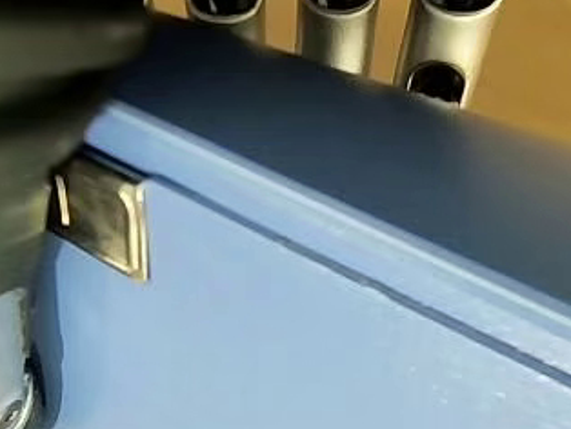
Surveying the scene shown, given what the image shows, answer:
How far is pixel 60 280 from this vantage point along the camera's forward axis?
0.086m

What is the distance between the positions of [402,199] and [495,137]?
0.090 feet

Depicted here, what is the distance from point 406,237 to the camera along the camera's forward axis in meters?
0.067

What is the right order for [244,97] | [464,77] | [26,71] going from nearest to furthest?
[26,71]
[244,97]
[464,77]

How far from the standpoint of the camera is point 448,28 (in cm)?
11.8

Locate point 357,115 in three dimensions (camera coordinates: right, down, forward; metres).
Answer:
(0.010, -0.014, 0.085)

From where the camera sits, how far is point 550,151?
92mm

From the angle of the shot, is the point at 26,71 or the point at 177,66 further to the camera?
the point at 177,66

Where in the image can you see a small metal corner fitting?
(100, 220)

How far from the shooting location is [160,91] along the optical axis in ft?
0.250

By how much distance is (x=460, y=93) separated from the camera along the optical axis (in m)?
0.132

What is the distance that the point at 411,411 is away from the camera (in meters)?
0.074

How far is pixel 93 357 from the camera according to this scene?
0.088 meters

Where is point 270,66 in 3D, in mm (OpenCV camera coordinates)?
(-2, -23, 90)

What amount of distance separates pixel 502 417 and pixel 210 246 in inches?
1.59

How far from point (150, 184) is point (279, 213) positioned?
18 millimetres

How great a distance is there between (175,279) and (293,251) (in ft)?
0.060

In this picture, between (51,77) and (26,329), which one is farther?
(26,329)
